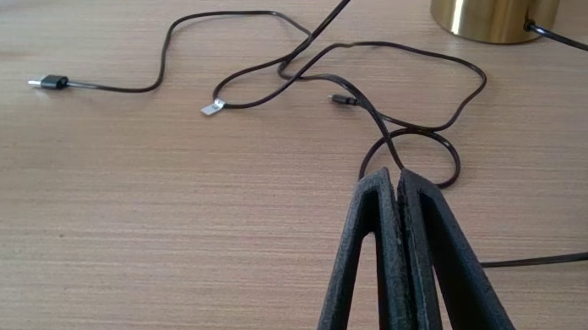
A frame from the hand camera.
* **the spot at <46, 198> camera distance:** 389 mm.
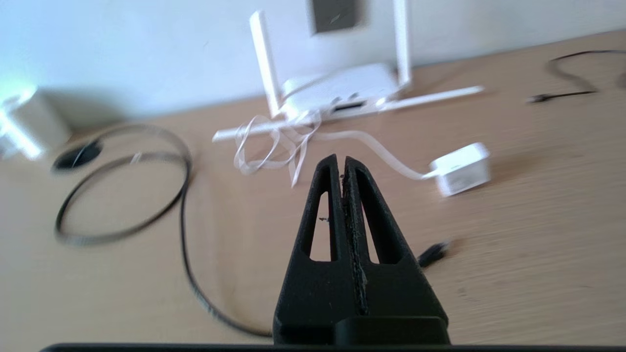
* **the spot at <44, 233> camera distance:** 442 mm.
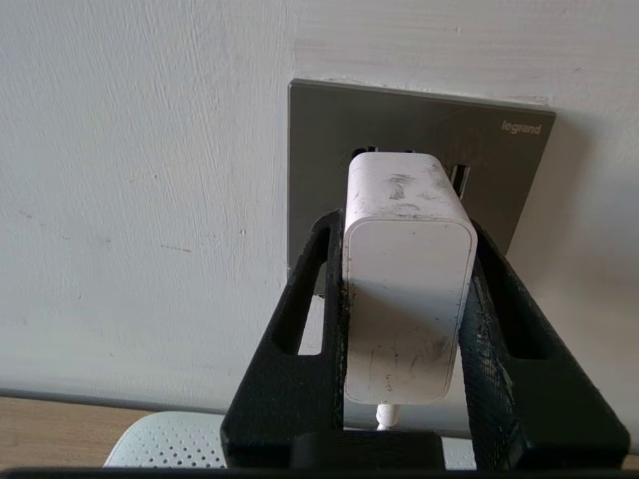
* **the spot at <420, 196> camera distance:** 99 mm.
